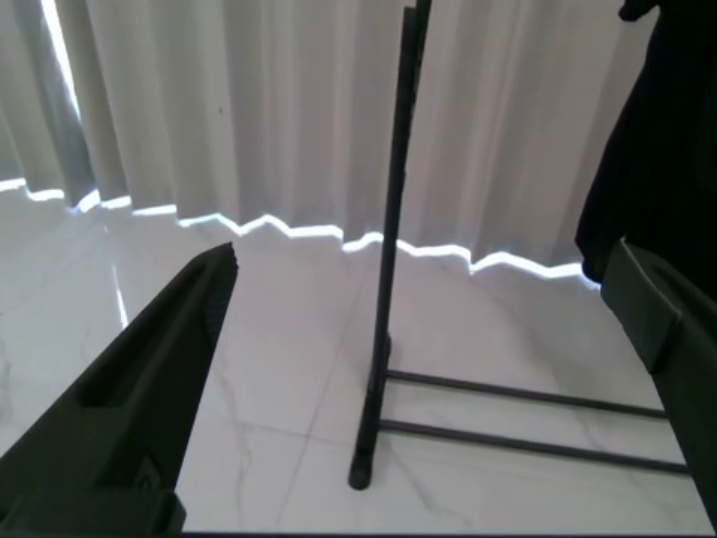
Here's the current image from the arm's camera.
- The spot at column 454, row 372 vs the spot at column 401, row 99: is the first one farther from the camera? Return a boolean.
- True
- Is the spot at column 480, row 432 or is the spot at column 454, row 120 the farther one from the camera?
- The spot at column 454, row 120
- How far from the camera would you say the spot at column 632, row 174 is? Answer in centimeters.
- 73.6cm
- How much farther from the camera is the spot at column 256, row 44 than the spot at column 290, row 422? Answer in centimeters.
- 33.2cm
